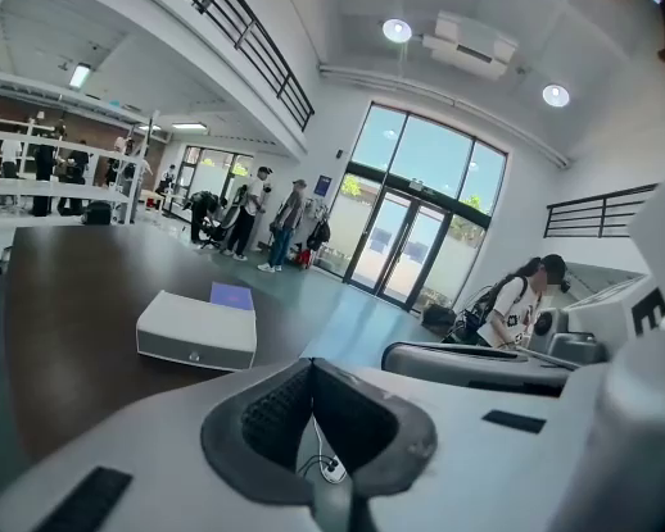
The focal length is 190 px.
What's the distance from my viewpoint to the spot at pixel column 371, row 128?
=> Maybe 4.20 metres.
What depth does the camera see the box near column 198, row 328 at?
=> The box near column 198, row 328 sits about 0.33 metres away.
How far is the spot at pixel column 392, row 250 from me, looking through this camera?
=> The spot at pixel column 392, row 250 sits about 4.44 metres away.
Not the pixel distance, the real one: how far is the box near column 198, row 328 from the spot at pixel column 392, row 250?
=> That's roughly 4.45 metres.
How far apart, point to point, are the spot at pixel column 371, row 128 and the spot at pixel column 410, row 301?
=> Roughly 4.29 metres.
